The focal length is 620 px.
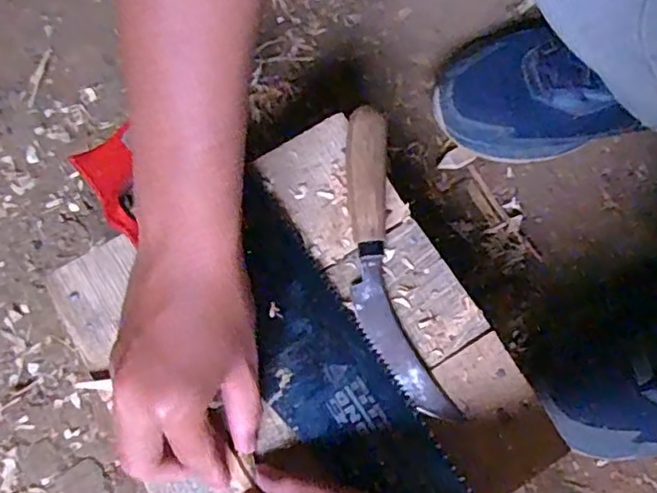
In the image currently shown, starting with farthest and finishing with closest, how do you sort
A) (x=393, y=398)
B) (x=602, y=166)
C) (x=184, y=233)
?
(x=602, y=166)
(x=393, y=398)
(x=184, y=233)

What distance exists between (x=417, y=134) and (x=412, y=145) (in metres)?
0.01

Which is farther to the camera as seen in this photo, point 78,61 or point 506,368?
point 78,61

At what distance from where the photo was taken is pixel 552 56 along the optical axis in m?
0.49

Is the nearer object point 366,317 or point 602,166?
point 366,317

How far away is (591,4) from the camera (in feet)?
1.14

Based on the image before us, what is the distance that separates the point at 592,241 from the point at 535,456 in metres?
0.21

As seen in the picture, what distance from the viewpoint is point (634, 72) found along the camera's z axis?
1.279 feet

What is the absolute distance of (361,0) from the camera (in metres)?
0.57

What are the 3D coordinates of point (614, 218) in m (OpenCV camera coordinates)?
(0.243, -0.024, 0.522)

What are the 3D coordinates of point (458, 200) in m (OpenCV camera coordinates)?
(0.111, -0.040, 0.527)

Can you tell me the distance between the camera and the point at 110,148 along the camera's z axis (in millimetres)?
388

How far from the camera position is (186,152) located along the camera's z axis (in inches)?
10.95

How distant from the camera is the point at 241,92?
279 millimetres

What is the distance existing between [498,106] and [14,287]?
0.42 m

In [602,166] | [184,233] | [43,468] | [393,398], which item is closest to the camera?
[184,233]

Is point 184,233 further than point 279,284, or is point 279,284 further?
point 279,284

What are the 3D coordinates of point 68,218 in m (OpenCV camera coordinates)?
(-0.219, -0.024, 0.517)

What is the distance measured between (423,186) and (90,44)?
1.049 ft

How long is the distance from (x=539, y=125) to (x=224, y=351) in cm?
32.5

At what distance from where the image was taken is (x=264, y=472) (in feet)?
1.17

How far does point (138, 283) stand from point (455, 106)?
0.30 m

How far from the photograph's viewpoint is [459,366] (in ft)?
1.30
